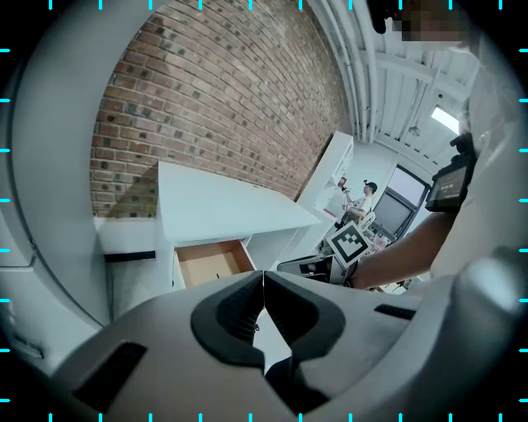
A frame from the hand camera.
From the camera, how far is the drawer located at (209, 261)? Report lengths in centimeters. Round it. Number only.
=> 49
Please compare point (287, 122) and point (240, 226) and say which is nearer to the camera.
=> point (240, 226)
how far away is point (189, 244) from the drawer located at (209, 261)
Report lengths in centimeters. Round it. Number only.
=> 19
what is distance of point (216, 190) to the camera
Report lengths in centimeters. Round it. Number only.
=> 59
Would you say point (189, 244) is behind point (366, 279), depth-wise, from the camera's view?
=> Yes.
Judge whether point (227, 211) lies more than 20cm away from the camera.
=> Yes.
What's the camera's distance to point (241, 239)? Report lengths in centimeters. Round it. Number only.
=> 55
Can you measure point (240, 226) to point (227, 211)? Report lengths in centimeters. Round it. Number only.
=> 10
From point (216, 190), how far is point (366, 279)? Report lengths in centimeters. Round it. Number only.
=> 64
